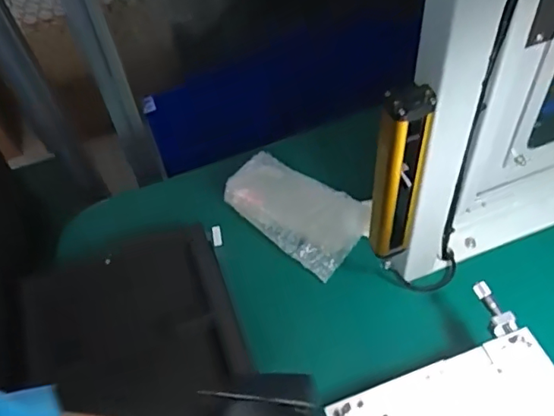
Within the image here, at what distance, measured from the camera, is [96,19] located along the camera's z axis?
75.5 centimetres

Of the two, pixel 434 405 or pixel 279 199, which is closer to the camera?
pixel 434 405

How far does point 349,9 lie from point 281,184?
0.638m

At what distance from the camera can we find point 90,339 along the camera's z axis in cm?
63.1

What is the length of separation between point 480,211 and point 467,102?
0.719ft

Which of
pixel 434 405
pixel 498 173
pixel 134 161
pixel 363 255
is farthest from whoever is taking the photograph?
pixel 134 161

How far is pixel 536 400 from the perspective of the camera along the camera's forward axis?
1.522 feet

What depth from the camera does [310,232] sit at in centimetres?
66.9

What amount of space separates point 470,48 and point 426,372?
0.269 metres

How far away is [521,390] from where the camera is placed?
0.468 m

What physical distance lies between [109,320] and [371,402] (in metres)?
0.315

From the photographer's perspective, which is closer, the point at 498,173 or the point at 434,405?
the point at 434,405

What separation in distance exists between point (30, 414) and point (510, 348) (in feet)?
1.268

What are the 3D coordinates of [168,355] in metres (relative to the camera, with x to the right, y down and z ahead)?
(-0.124, 0.170, 0.635)

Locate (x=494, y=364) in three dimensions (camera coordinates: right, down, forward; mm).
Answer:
(189, 136, 480)

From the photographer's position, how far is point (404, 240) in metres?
0.525

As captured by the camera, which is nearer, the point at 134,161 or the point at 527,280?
the point at 527,280

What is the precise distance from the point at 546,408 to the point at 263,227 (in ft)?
1.190

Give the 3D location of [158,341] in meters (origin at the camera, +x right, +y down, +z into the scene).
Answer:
(-0.136, 0.153, 0.633)

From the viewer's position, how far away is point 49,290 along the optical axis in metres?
0.623

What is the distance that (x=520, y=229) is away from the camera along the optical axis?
69.5cm

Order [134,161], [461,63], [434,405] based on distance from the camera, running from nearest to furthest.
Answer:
[461,63] → [434,405] → [134,161]

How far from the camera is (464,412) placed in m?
0.463
